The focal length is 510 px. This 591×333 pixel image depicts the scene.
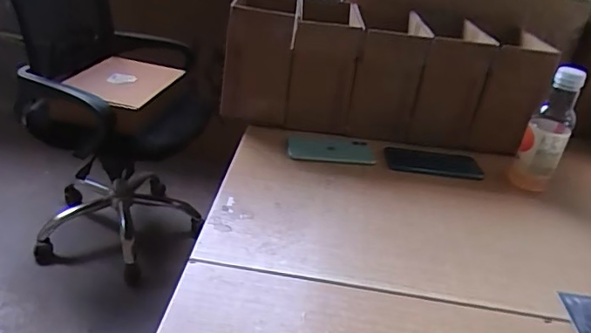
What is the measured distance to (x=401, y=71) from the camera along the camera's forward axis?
856mm

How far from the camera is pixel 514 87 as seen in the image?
853 mm

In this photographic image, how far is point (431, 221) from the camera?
71.1 centimetres

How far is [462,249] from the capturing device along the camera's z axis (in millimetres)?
658

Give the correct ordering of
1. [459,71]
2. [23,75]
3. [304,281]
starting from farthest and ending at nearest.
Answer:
[23,75]
[459,71]
[304,281]

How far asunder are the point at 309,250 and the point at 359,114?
334 mm

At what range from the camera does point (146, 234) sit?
1.733m

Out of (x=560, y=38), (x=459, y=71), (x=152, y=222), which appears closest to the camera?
(x=459, y=71)

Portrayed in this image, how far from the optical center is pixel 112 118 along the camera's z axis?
1265 mm

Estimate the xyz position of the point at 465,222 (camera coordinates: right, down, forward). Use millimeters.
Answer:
(242, 80, 724)

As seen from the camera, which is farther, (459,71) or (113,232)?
(113,232)

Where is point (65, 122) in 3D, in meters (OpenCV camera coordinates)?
(-0.613, -0.118, 1.354)

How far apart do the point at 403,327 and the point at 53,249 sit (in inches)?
55.00

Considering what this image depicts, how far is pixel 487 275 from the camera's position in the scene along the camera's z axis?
0.615 metres

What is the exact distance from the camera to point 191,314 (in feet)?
1.690

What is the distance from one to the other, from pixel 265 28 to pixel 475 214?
1.495 feet

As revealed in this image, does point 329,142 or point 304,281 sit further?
point 329,142

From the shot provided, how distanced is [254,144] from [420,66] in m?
0.312

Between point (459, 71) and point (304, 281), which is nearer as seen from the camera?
point (304, 281)

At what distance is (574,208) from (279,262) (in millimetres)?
502

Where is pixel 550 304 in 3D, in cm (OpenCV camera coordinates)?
(29.3, 15.9, 58.3)

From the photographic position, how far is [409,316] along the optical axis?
1.796 feet

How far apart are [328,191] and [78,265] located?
114.4cm
